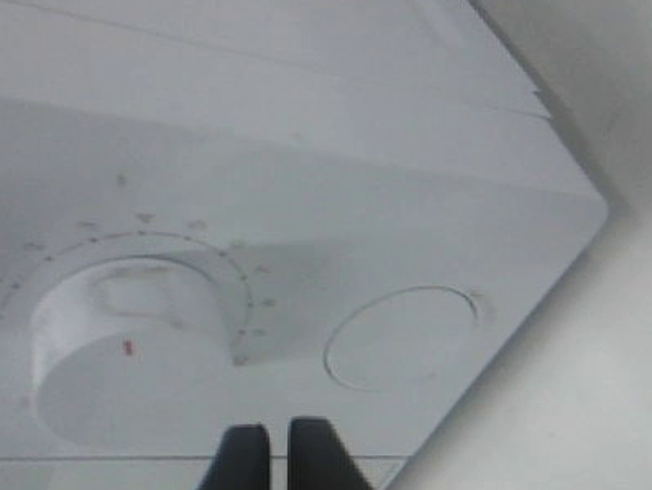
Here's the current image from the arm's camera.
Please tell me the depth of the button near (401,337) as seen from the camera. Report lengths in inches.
Roughly 7.4 inches.
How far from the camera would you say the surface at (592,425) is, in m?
Maybe 0.198 metres.
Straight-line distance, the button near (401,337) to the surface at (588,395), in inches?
About 1.9 inches apart.
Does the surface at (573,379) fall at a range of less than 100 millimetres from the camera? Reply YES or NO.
NO
